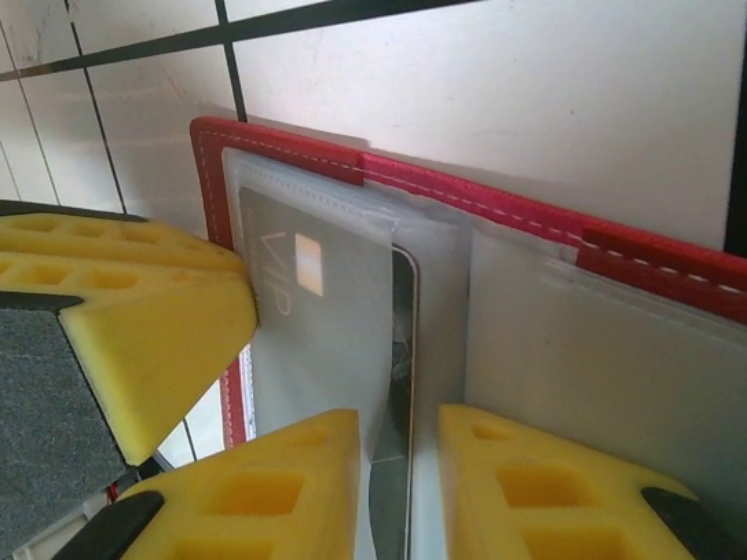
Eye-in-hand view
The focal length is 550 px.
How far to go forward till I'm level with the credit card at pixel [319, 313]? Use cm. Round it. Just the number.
2

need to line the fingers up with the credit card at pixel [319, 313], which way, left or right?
left

